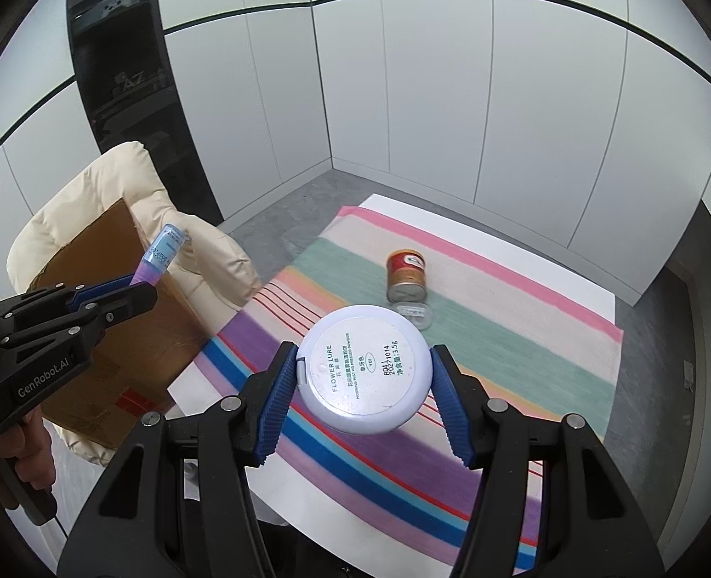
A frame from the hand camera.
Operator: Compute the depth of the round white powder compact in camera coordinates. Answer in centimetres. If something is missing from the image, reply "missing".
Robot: 10.6
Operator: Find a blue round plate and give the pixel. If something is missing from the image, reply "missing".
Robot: missing
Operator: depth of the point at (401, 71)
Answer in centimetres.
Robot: 91.5
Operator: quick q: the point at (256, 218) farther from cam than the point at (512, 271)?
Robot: Yes.
